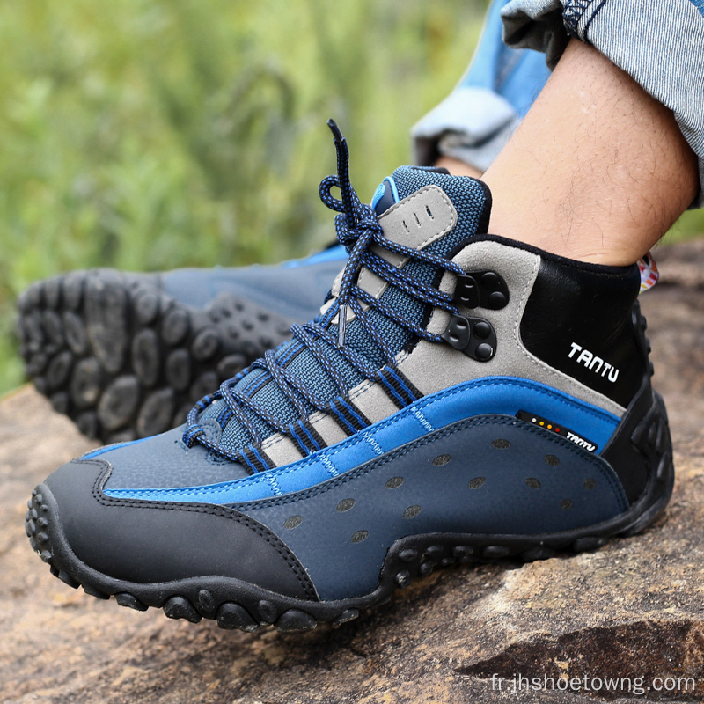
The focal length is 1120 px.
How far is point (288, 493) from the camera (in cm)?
51.7
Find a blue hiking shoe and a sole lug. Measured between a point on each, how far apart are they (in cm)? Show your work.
Blue hiking shoe: pixel (383, 432), depth: about 52.2 cm
Sole lug: pixel (236, 618), depth: about 49.9 cm
Gap in the image plane: about 10.5 cm
Depth gap = 52.2 - 49.9 = 2.3 cm
Distance = sqrt(gap in the image plane^2 + depth gap^2) = sqrt(10.5^2 + 2.3^2) = 10.7 cm
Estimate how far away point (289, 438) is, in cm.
52.4
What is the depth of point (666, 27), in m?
0.500
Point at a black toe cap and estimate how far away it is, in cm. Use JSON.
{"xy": [166, 538], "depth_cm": 50.4}
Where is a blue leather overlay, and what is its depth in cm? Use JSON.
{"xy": [397, 436], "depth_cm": 52.4}
